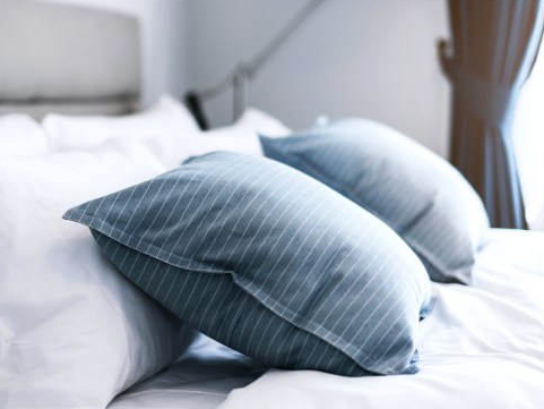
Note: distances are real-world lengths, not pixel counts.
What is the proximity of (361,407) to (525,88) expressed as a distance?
2.03 metres

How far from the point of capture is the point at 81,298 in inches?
45.5

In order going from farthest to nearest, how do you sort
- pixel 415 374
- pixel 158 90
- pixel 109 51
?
pixel 158 90
pixel 109 51
pixel 415 374

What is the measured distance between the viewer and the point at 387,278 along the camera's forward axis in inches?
46.1

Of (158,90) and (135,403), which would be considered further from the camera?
(158,90)

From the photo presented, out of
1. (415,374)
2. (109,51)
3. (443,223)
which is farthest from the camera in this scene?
(109,51)

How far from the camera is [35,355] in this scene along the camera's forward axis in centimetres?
112

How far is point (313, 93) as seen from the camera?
10.5 ft

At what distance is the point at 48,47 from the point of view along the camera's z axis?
198 cm

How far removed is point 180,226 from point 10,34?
900mm

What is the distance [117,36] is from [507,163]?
1.34 m

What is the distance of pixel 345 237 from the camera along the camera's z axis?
3.87 feet

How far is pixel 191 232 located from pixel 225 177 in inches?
4.1

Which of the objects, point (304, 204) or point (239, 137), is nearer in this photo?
point (304, 204)

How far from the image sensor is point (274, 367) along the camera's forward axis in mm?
1176

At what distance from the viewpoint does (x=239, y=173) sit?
1223mm

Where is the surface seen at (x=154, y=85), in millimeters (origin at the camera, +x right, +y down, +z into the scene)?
(-419, -423, 2966)

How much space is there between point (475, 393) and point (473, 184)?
2011 millimetres

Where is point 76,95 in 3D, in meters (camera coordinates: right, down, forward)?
(-0.50, -0.28, 2.14)

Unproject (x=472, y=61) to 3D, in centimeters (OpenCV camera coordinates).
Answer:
(69, -49, 287)

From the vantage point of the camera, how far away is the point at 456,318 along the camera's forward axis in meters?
1.39

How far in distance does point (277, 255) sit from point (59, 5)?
1220mm

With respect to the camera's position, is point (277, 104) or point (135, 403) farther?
point (277, 104)
